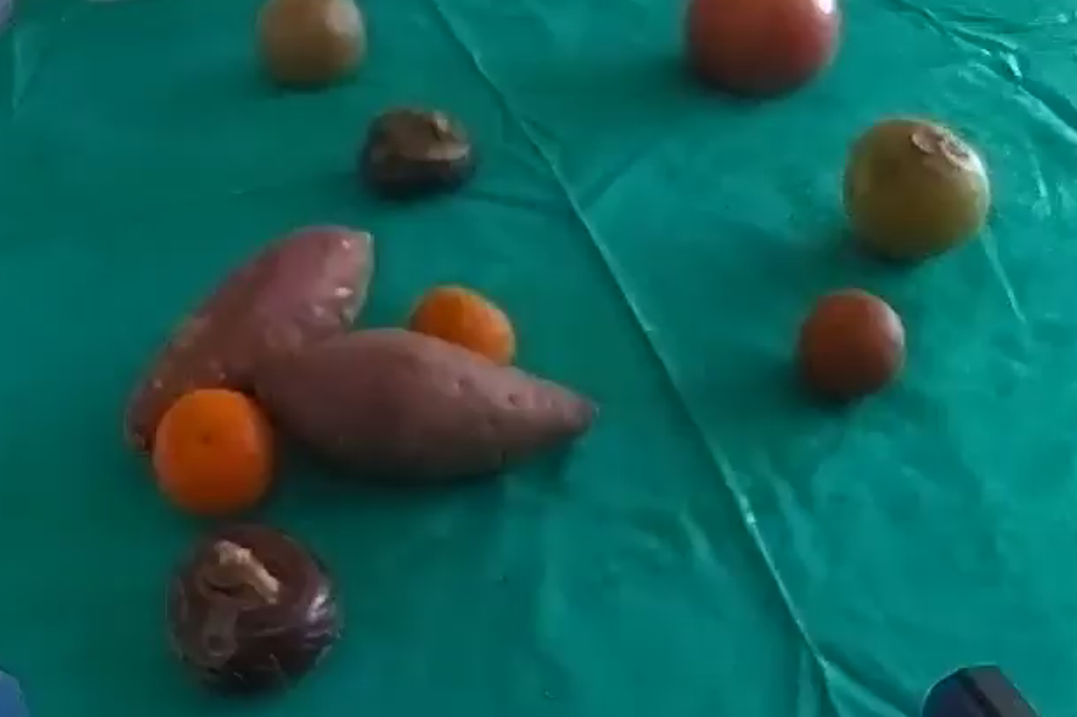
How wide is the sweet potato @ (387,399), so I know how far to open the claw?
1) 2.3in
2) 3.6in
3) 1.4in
3
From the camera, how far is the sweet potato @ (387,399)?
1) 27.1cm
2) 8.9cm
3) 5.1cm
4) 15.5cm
1
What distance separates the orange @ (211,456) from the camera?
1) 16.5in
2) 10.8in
2
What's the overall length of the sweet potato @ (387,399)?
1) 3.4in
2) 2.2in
1
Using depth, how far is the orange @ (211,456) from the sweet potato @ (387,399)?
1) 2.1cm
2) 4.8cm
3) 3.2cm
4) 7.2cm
2
